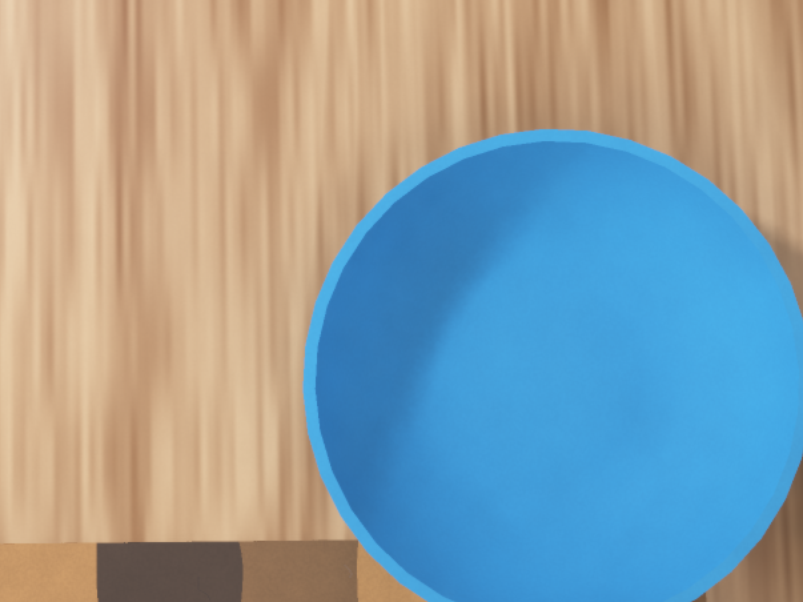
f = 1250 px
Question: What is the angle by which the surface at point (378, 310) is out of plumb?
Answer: 43 deg

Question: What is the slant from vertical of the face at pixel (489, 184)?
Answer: 35 deg

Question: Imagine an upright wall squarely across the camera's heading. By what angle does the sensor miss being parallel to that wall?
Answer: 85 deg

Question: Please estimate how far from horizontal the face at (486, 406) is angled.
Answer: 0 deg

